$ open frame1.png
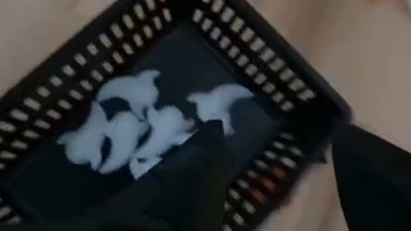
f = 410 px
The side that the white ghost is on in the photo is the left.
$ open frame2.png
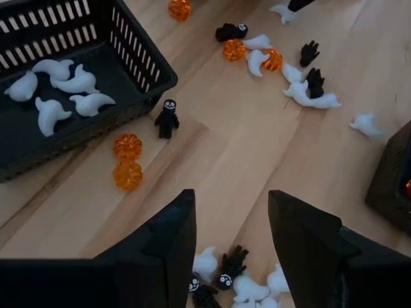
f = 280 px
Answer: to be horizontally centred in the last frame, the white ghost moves right.
